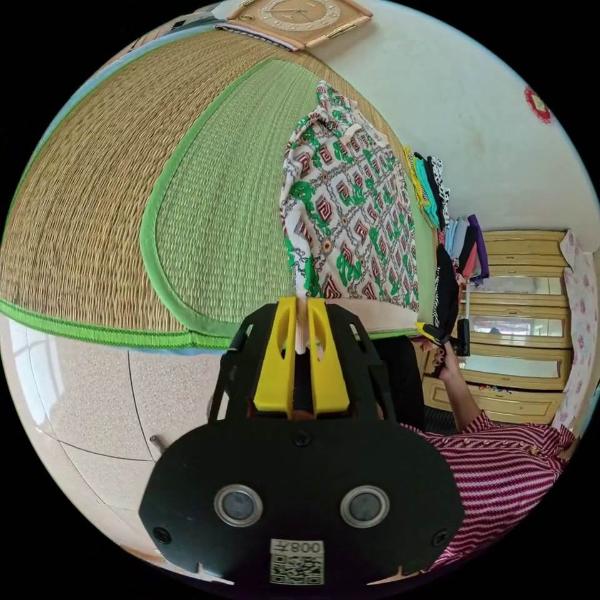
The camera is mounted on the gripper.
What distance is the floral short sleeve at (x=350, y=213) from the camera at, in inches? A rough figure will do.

12 inches or so.

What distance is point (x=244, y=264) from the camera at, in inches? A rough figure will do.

7 inches or so.

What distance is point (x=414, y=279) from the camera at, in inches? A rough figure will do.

22 inches or so.

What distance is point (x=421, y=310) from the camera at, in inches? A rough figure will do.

26 inches or so.

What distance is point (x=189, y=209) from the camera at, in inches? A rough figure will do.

5 inches or so.

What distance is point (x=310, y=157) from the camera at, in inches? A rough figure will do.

9 inches or so.

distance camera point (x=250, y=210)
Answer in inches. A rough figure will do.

7 inches from the camera.

